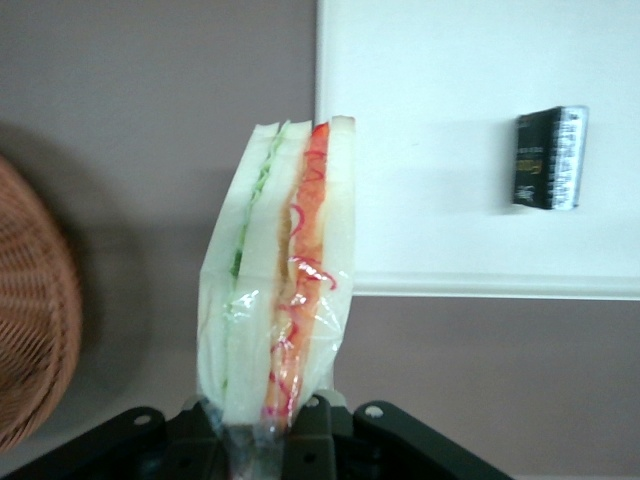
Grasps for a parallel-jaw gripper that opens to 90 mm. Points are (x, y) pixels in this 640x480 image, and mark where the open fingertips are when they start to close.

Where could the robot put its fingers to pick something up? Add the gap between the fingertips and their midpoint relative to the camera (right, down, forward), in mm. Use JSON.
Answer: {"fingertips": [[499, 155], [588, 157]], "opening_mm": 72, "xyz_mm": [174, -70, 304]}

